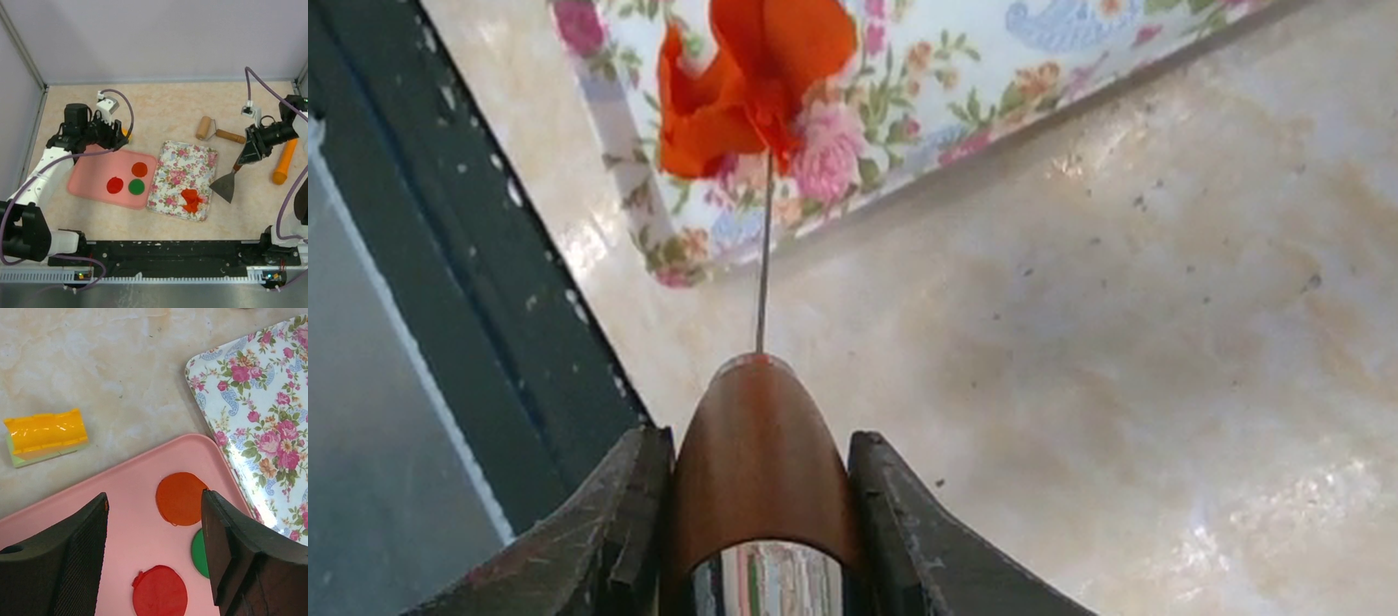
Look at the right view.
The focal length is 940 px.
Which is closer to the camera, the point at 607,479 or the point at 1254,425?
the point at 607,479

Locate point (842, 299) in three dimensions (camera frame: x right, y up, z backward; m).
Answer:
(-0.005, 0.003, -0.350)

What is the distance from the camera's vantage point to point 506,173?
1.442ft

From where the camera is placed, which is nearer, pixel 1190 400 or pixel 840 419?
pixel 1190 400

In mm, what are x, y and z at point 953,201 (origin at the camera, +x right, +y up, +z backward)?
(33, 36, -321)

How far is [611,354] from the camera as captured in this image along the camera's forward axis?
42.1cm

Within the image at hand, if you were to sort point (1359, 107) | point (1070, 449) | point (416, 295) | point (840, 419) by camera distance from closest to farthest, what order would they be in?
point (1359, 107) → point (1070, 449) → point (840, 419) → point (416, 295)

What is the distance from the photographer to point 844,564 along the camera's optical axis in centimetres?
10.6

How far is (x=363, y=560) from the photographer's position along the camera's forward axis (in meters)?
0.547

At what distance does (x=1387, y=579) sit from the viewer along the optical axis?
0.270 metres

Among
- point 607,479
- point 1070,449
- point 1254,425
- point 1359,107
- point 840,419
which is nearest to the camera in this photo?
point 607,479

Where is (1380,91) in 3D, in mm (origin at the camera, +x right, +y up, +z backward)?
(137, 57, -255)

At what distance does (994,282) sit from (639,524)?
229 millimetres

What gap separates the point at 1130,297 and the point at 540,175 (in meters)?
0.271

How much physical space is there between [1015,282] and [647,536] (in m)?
0.229

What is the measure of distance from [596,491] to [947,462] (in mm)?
236

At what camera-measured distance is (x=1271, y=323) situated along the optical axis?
10.89 inches

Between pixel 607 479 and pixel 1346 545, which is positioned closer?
pixel 607 479

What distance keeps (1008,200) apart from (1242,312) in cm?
7.9

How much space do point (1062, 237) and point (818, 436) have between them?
0.190m

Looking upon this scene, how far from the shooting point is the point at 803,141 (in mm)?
346

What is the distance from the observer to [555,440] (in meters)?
0.442

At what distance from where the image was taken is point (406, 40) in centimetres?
46.1
